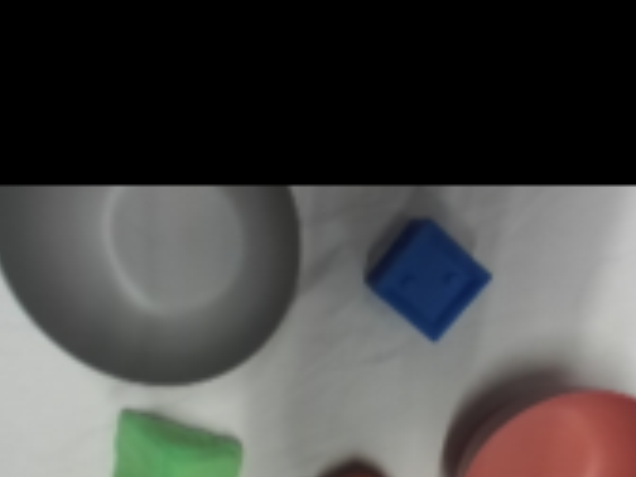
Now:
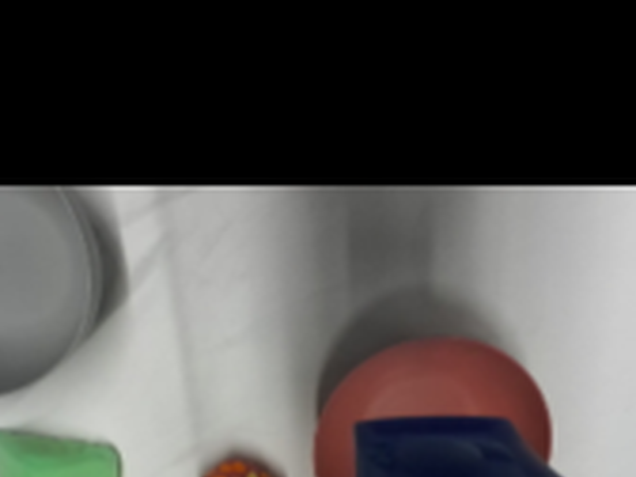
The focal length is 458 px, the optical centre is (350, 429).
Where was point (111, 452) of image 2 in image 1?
[238, 448]
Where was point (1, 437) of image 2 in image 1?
[134, 419]
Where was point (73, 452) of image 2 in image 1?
[206, 444]
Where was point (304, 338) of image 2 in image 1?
[453, 366]
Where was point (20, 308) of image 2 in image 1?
[181, 292]
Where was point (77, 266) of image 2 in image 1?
[250, 260]
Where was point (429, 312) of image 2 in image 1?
[577, 360]
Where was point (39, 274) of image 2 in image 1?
[209, 261]
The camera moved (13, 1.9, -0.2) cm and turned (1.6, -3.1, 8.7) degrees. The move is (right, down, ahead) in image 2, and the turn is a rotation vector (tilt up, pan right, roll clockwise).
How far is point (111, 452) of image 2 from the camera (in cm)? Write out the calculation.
Match in image 1: (238, 448)
Lens distortion: small
Corrected for the turn = (238, 448) rotated by (-1.6, 3.1, -8.7) degrees = (269, 475)
Parallax in x = 269 − 111 = 158 px
Pixels from centre = 269 − 350 = -81 px
Depth = (focal length × move right − pixels from centre × move ahead) / parallax = (458 × 13 − (-81) × (-0.2)) / 158 = (5954 − 16.2) / 158 = 5937.8 / 158 = 37.6 cm
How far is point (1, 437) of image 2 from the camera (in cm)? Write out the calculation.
Match in image 1: (134, 419)
Lens distortion: small
Corrected for the turn = (134, 419) rotated by (-1.6, 3.1, -8.7) degrees = (165, 462)
Parallax in x = 165 − 1 = 164 px
Pixels from centre = 165 − 350 = -185 px
Depth = (focal length × move right − pixels from centre × move ahead) / parallax = (458 × 13 − (-185) × (-0.2)) / 164 = (5954 − 37) / 164 = 5917 / 164 = 36.1 cm
